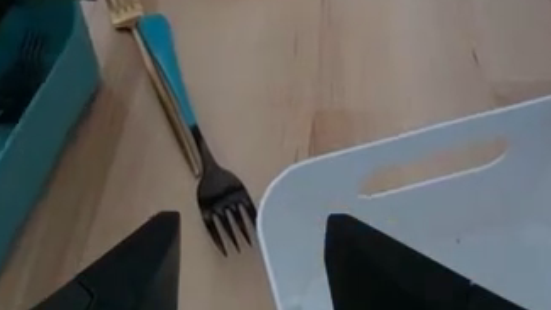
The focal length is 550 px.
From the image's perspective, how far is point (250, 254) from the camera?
0.265 meters

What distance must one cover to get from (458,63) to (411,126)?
5.3 cm

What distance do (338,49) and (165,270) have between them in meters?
0.272

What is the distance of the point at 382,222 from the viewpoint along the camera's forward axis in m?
0.231

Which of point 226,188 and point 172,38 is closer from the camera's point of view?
point 226,188

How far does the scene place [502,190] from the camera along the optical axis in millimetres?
232

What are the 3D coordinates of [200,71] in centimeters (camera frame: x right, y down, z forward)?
(-4.7, -5.2, 33.9)

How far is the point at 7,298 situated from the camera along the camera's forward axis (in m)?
0.261

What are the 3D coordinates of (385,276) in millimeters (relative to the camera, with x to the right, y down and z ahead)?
(16, 17, 81)

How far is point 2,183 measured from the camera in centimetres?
24.7

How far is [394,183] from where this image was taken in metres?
0.268

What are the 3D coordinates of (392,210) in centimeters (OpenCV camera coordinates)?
(4.6, 2.2, 22.6)

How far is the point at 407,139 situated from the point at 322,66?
14.3 centimetres

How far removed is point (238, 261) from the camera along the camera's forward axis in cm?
26.3

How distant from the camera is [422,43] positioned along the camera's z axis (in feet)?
1.095

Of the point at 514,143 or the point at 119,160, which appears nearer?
the point at 514,143

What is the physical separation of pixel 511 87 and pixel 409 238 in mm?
116

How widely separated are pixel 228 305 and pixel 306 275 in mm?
39

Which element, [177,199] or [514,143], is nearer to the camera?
[514,143]

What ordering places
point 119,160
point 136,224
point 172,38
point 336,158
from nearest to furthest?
1. point 336,158
2. point 136,224
3. point 119,160
4. point 172,38

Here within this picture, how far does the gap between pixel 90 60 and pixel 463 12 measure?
22.5 cm

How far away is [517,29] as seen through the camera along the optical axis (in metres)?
0.332

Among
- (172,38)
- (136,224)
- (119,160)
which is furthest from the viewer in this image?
(172,38)
